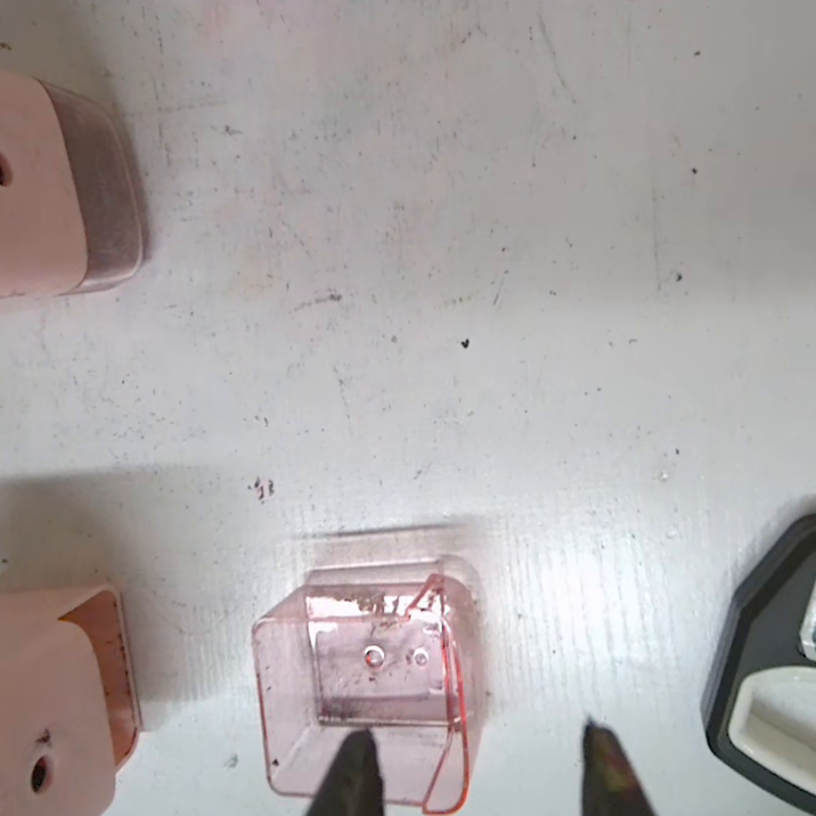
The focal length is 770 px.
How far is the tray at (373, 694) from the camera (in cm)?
24.4
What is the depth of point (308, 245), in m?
0.24
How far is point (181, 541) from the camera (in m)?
0.25
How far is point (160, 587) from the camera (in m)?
0.25
